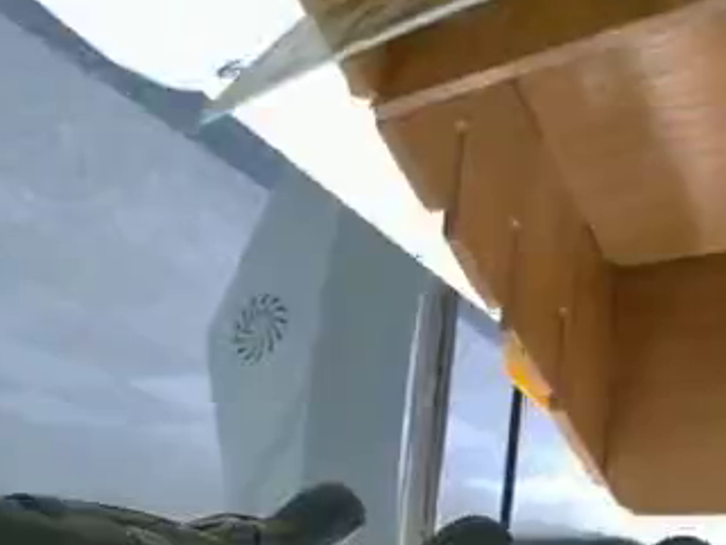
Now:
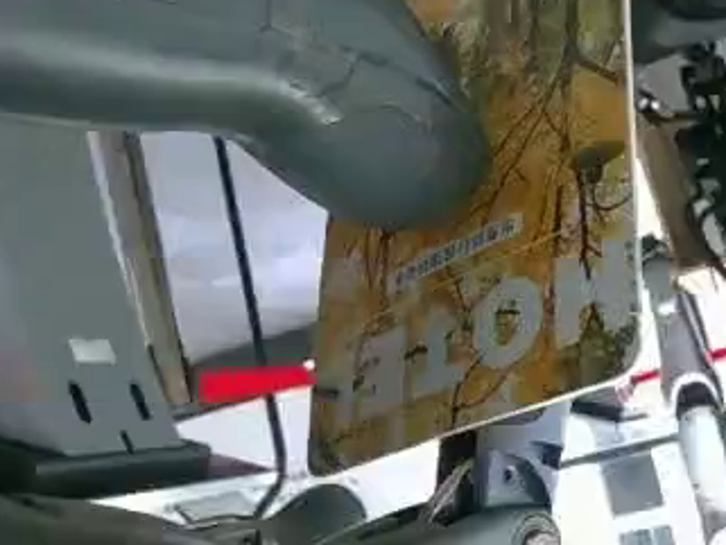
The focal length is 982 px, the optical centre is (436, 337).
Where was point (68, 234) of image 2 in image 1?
[361, 498]
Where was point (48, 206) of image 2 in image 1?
[352, 469]
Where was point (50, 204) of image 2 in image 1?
[354, 467]
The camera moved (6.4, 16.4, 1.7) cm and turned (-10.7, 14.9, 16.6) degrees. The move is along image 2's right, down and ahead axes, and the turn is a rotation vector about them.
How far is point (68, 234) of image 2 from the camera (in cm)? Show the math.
Match in image 1: (361, 498)
Lens distortion: small
With the camera's turn undone = (361, 498) rotated by (10.7, -14.9, -16.6) degrees = (124, 371)
Disparity in y = 371 - 234 = 137 px
Pixels from centre = 371 - 337 = 34 px
Depth = (focal length * move down - pixels from centre * move ahead) / disparity = (982 * 16.4 - 34 * 1.7) / 137 = (16104.8 - 57.8) / 137 = 16047 / 137 = 117.1 cm
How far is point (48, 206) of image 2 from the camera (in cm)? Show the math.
Match in image 1: (352, 469)
Lens distortion: small
With the camera's turn undone = (352, 469) rotated by (10.7, -14.9, -16.6) degrees = (105, 346)
Disparity in y = 346 - 206 = 140 px
Pixels from centre = 346 - 337 = 9 px
Depth = (focal length * move down - pixels from centre * move ahead) / disparity = (982 * 16.4 - 9 * 1.7) / 140 = (16104.8 - 15.3) / 140 = 16089.5 / 140 = 114.9 cm
